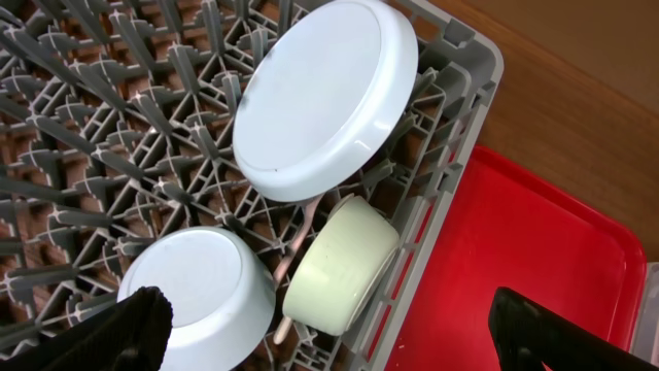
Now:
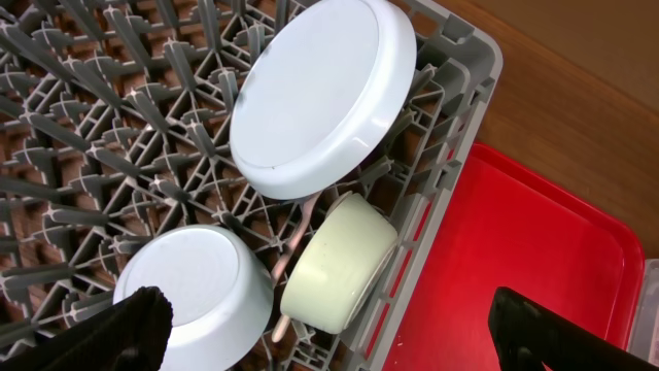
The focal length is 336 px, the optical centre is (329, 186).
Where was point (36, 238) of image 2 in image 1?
[41, 239]
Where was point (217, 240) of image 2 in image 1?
[220, 242]
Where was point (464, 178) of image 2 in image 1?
[466, 181]
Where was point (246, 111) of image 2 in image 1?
[249, 114]
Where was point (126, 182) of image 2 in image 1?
[129, 184]
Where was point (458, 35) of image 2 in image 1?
[459, 39]
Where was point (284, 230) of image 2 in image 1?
[286, 232]
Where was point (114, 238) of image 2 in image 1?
[118, 240]
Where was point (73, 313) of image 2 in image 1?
[77, 314]
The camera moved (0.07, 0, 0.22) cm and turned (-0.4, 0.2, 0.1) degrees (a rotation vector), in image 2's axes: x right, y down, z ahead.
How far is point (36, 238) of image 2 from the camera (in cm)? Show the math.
Match in image 1: (41, 239)
Lens distortion: small
Corrected for the turn = (41, 239) rotated by (0.4, -0.2, -0.1) degrees = (39, 237)
Parallax in x = 39 - 36 = 3 px, too small to triangulate
Estimated depth ≈ 30.0 cm
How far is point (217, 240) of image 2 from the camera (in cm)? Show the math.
Match in image 1: (220, 242)
Lens distortion: small
Corrected for the turn = (220, 242) rotated by (0.4, -0.2, -0.1) degrees = (219, 240)
Parallax in x = 219 - 217 = 2 px, too small to triangulate
Estimated depth ≈ 25.6 cm
